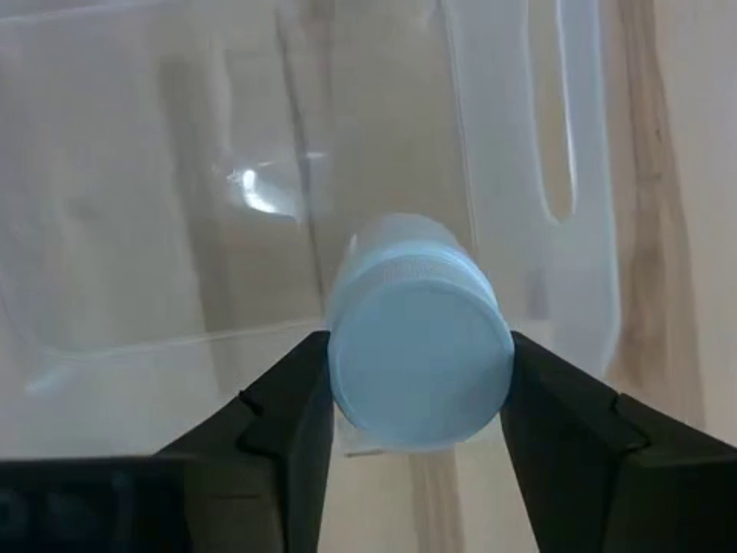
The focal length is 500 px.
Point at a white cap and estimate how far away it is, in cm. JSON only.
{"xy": [419, 340], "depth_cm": 9.2}
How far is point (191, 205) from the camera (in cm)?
17.3
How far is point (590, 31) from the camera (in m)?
0.167
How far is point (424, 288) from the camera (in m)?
0.090
